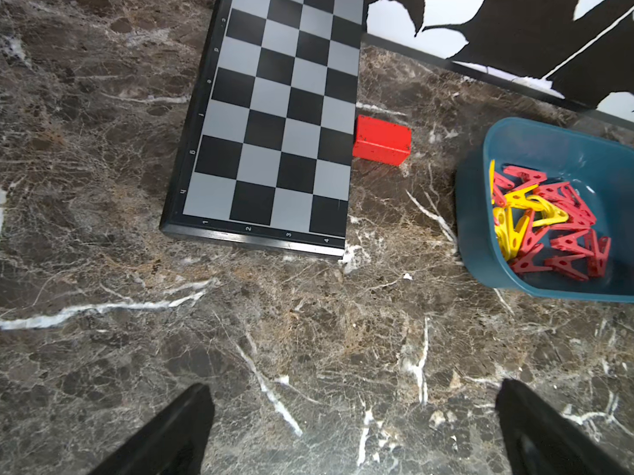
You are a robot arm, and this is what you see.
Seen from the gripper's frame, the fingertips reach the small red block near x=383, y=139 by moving 3 centimetres right, 3 centimetres up and 23 centimetres forward.
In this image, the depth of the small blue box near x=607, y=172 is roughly 37 centimetres.
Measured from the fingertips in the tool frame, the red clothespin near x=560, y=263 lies 25 centimetres right, 10 centimetres down and 23 centimetres forward.
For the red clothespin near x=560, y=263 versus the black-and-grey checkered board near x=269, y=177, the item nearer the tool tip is the black-and-grey checkered board.
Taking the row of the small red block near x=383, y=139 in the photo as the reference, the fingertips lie below it.
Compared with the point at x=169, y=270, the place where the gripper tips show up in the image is lower.
